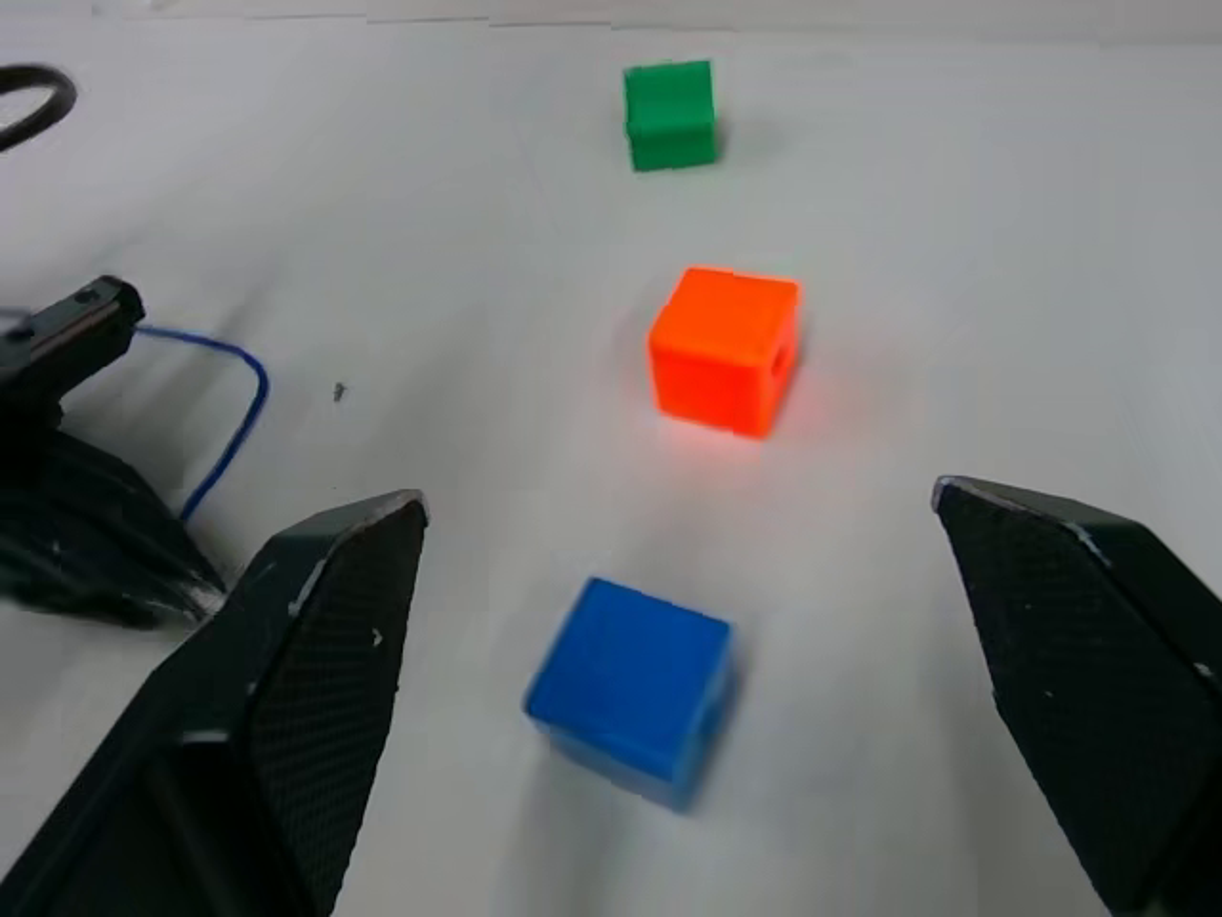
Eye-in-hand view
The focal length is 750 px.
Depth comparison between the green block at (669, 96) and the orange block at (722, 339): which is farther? The green block, it's more distant.
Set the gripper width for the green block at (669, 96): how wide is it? Something like 2.9 centimetres.
